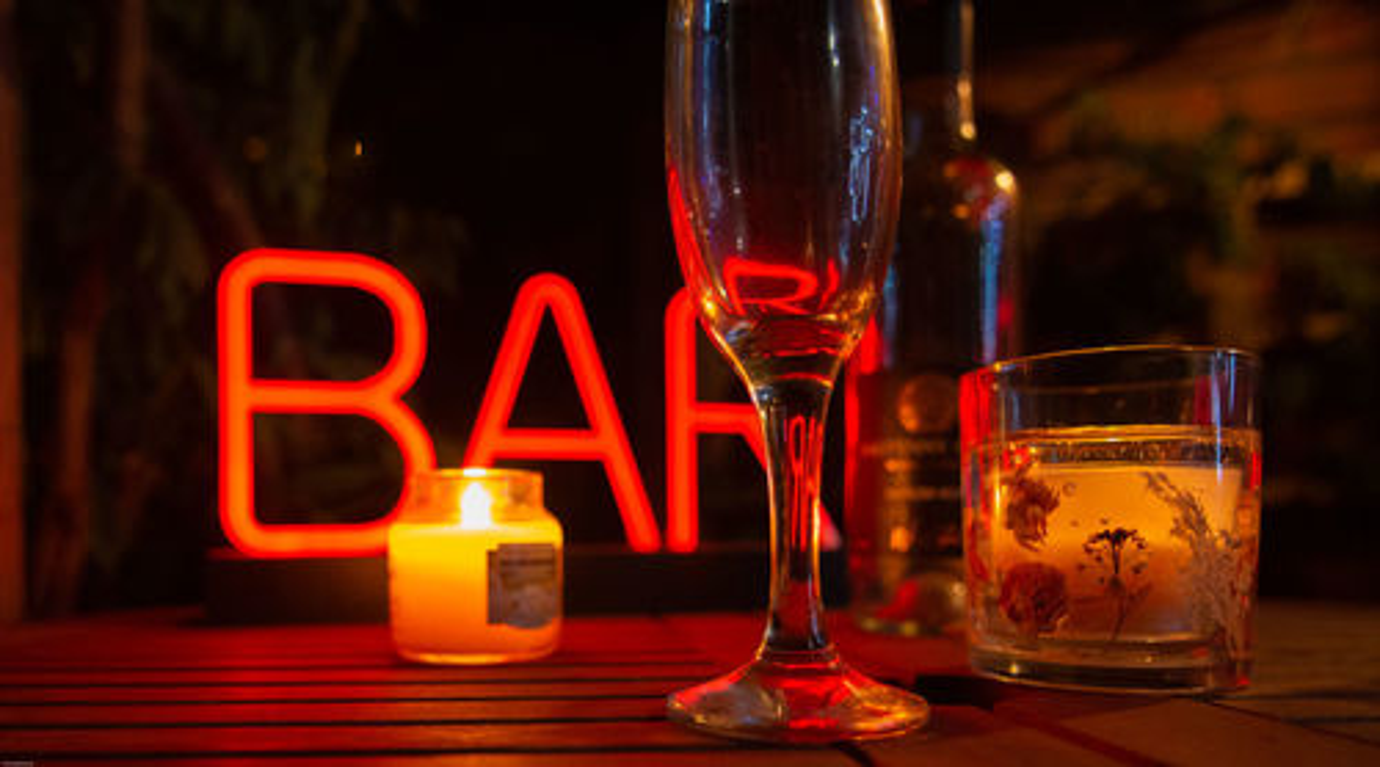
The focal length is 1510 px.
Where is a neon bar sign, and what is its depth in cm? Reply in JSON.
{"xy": [489, 420], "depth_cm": 65.2}
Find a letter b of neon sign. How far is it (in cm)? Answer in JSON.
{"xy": [313, 395], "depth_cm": 62.5}
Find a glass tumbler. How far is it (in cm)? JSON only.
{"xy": [1113, 517], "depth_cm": 42.1}
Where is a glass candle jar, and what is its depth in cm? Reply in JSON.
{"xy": [476, 569], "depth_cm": 49.3}
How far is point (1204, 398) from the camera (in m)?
0.427
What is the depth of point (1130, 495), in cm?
42.1
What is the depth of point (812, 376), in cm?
38.1
